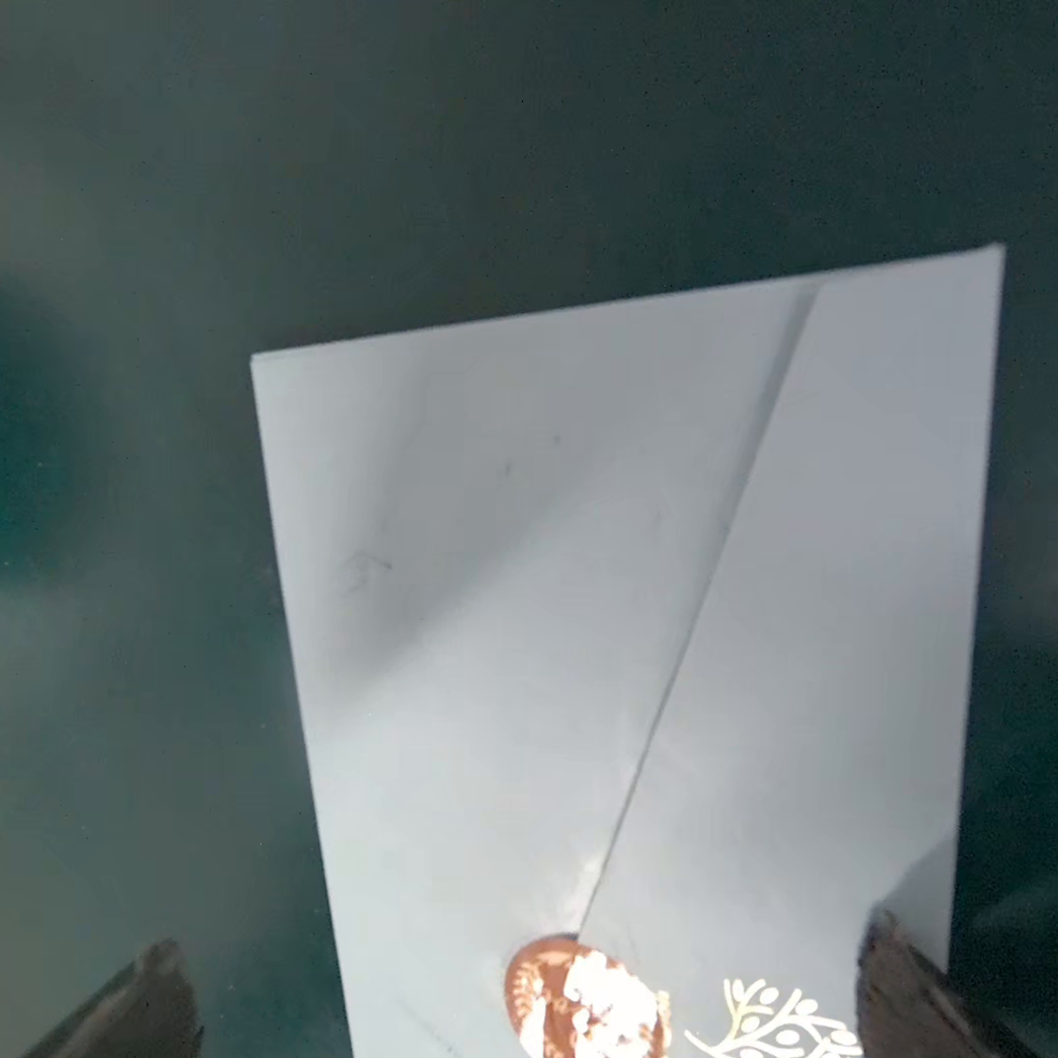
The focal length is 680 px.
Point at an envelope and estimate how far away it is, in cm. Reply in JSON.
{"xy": [581, 677], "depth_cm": 10.9}
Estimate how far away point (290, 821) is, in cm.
14.9
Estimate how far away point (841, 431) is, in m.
0.086
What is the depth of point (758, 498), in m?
0.092
